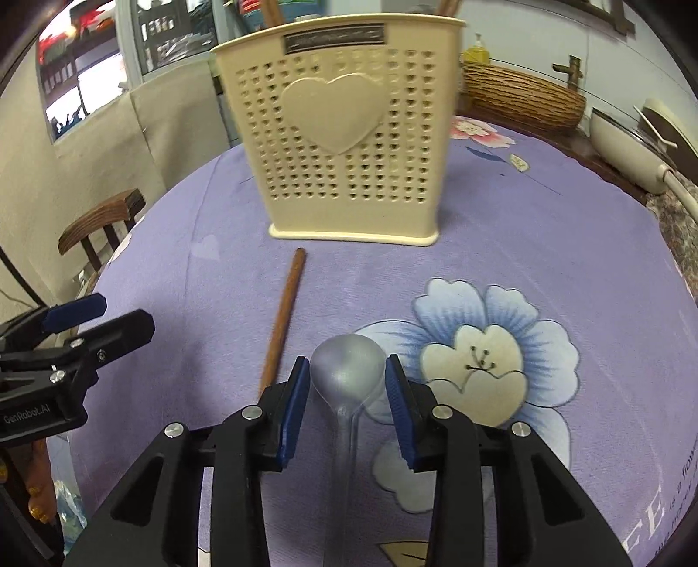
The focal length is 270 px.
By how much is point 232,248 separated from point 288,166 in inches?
3.40

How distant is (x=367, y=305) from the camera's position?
0.159 metres

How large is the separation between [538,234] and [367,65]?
0.635 feet

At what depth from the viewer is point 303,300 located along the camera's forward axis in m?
0.165

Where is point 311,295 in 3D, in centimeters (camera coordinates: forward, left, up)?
(16.7, 2.3, -0.1)

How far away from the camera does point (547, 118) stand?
41.0 centimetres

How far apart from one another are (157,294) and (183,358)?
77 mm

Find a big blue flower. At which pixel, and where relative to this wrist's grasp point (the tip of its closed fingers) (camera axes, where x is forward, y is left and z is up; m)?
[489,362], offset (-0.002, -0.075, -0.001)

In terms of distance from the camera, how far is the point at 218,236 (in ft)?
0.715

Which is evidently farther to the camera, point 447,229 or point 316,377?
point 447,229

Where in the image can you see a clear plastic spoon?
(347, 370)

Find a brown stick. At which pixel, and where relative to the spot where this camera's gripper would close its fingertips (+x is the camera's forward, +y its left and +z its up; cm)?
(284, 313), offset (2.6, 3.9, 2.5)

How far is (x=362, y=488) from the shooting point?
0.096 meters

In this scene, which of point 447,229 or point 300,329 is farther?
point 447,229

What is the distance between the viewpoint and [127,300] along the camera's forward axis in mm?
180

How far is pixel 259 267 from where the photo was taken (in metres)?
0.188

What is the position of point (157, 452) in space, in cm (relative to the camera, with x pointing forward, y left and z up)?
(5.1, 5.4, -4.5)

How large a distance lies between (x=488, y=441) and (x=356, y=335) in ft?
0.286

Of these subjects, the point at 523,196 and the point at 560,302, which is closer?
the point at 560,302

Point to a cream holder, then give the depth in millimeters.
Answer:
[350,131], 130 millimeters

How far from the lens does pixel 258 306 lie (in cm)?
16.5
